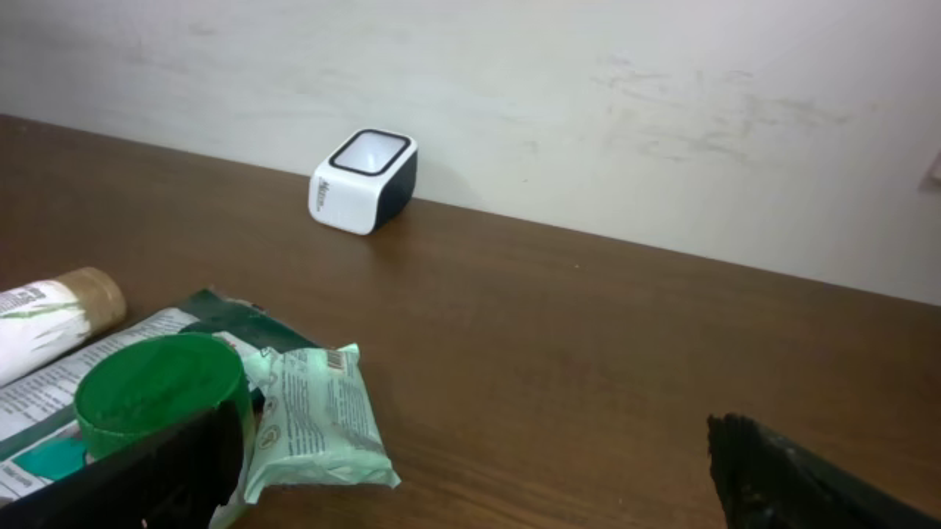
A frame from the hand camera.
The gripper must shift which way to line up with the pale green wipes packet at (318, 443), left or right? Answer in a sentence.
To line up with the pale green wipes packet at (318, 443), the gripper must shift left.

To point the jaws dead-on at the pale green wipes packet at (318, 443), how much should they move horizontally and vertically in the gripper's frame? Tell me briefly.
You'd move 7.7 cm left and 11.4 cm down.

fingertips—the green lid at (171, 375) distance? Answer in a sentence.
Right now, the green lid at (171, 375) is 18.2 cm from the gripper tips.

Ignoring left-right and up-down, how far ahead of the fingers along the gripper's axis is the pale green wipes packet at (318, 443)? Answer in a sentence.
For the fingertips to be even with the pale green wipes packet at (318, 443), the arm must advance 11.1 cm.

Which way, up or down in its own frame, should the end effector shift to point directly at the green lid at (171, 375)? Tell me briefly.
Move the gripper down.

